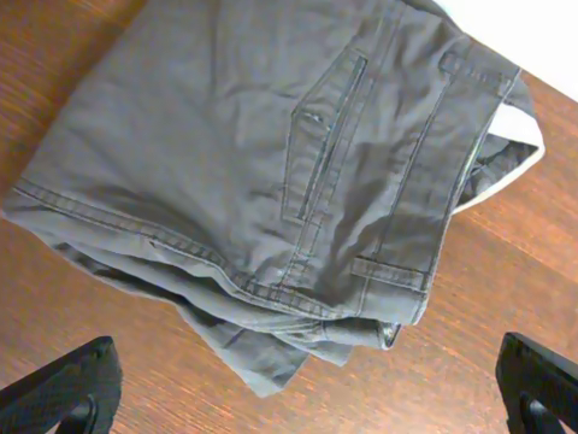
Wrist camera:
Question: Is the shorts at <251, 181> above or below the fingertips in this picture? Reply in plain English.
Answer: The shorts at <251, 181> appears above the fingertips in the picture.

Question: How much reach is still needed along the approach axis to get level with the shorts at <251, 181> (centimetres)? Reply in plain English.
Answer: Along where the gripper points, the separation between its tips and the shorts at <251, 181> is 16.8 centimeters.

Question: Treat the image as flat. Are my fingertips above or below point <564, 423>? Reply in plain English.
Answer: The fingertips appear above point <564, 423> in the image.

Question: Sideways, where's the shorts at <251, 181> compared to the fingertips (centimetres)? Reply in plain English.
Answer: The left/right gap between the gripper fingers and the shorts at <251, 181> measures 4.0 centimeters to the left.

